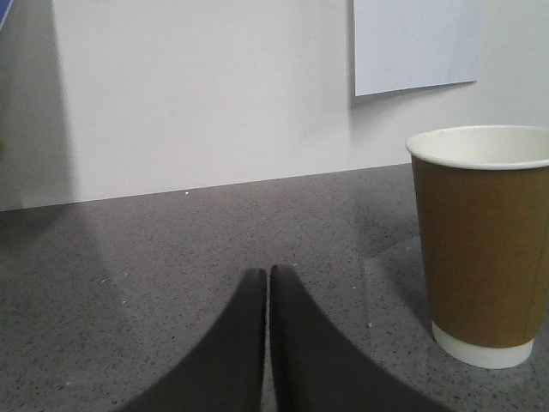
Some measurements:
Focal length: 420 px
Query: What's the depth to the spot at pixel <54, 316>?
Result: I'd say 34.4 centimetres.
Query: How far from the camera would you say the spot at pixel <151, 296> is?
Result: 36.0 centimetres.
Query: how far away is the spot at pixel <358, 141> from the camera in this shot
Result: Approximately 64.1 centimetres.
